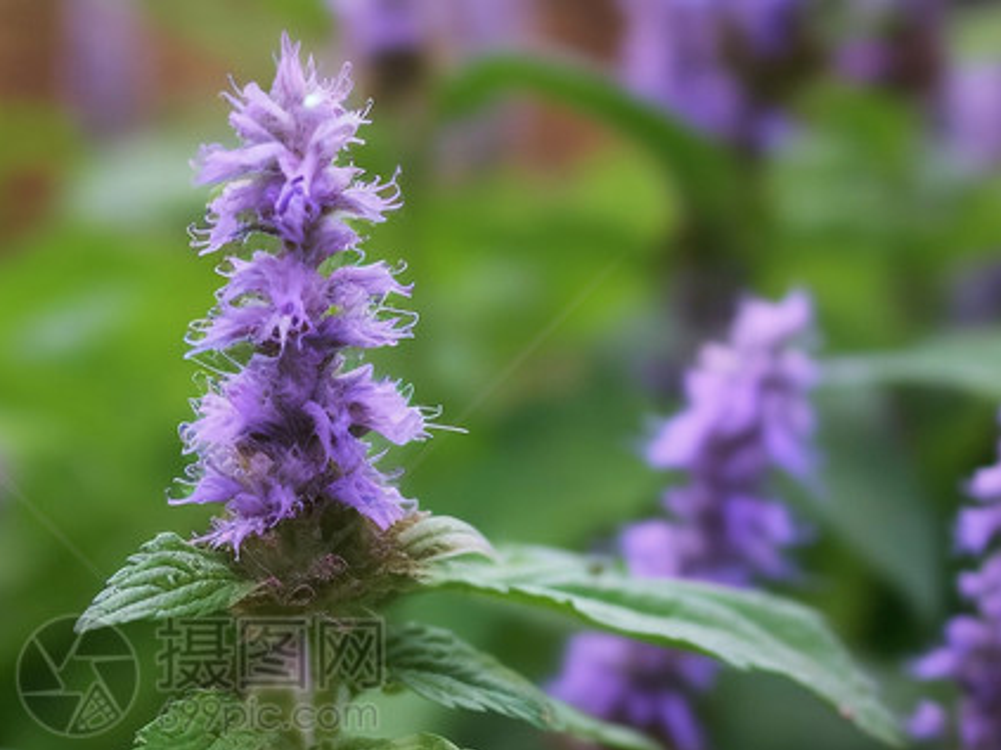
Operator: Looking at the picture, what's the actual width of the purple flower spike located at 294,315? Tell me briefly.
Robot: Measured across, the purple flower spike located at 294,315 comes to 26 millimeters.
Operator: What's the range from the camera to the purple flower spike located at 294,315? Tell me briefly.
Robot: The range from the camera to the purple flower spike located at 294,315 is 293 millimeters.
